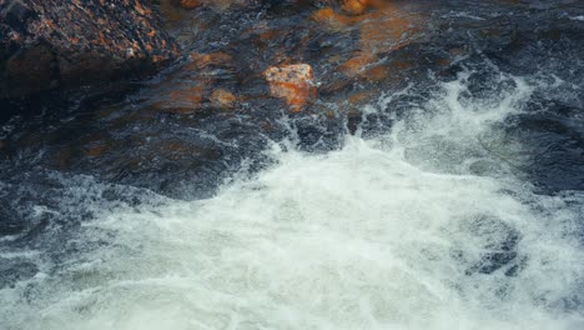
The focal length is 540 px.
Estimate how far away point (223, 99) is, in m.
7.26
